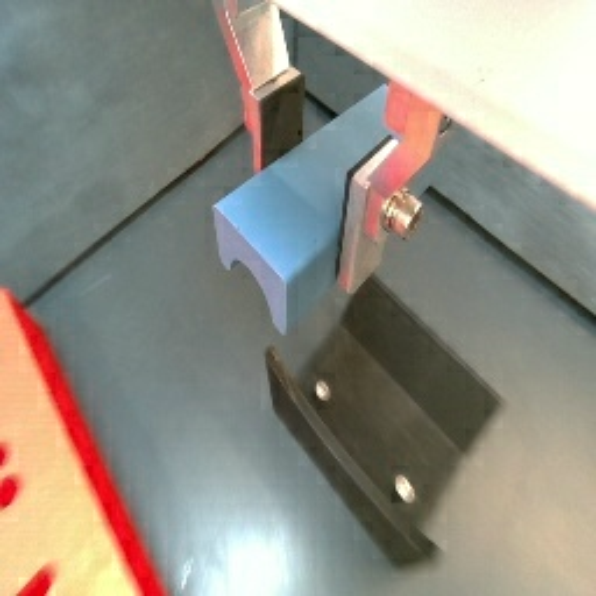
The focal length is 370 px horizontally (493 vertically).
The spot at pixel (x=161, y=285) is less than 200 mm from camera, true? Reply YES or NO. NO.
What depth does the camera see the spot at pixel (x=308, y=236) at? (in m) 0.127 m.
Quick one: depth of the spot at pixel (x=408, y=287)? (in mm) 323 mm.
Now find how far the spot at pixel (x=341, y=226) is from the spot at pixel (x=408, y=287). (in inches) 8.3 in.
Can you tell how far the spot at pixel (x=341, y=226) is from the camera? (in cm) 13.0 cm.
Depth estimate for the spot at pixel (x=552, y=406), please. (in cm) 27.6 cm.
